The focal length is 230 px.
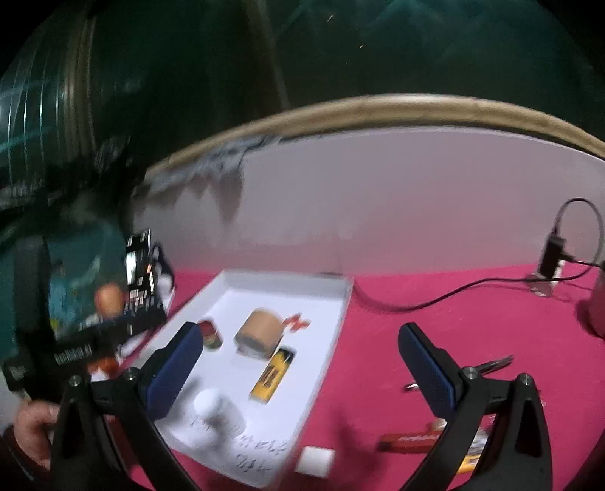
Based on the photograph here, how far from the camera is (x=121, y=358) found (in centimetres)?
29.4

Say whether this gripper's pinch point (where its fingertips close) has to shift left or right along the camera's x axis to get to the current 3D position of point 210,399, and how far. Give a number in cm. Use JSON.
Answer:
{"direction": "left", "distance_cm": 8.5}

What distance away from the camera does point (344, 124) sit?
34.1 centimetres

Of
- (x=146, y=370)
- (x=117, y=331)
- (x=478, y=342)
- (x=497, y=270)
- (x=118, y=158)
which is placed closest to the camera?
(x=146, y=370)

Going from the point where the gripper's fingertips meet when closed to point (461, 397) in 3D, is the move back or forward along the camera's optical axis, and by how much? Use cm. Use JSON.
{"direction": "back", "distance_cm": 7.5}

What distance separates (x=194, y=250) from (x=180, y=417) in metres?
0.385

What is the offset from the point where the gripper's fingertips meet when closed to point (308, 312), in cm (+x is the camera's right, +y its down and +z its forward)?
(1.1, 5.3, 22.7)

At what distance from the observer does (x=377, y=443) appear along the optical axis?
0.517 ft

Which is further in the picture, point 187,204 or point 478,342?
point 187,204

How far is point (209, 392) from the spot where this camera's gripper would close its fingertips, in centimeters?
14.0

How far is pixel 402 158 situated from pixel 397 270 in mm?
195

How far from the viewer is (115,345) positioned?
0.333ft

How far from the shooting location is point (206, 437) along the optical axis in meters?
0.183

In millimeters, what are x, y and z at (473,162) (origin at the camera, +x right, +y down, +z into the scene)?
(274, -147, 273)

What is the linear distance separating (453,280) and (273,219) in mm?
341

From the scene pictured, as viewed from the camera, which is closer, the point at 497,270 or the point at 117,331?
the point at 117,331

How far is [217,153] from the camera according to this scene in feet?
1.275

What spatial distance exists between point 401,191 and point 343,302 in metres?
0.199

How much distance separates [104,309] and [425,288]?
646 millimetres

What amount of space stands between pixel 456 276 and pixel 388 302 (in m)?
0.146

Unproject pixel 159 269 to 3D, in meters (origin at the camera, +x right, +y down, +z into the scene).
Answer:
(-0.310, 0.033, 0.443)

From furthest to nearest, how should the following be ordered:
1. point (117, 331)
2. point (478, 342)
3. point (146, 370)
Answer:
point (478, 342) → point (117, 331) → point (146, 370)

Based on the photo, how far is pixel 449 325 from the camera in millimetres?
262

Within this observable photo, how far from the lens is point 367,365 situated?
0.249m

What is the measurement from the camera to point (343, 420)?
0.191 m

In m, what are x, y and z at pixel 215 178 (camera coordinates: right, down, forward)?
(-0.164, -0.146, 0.410)

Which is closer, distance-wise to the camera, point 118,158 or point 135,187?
point 118,158
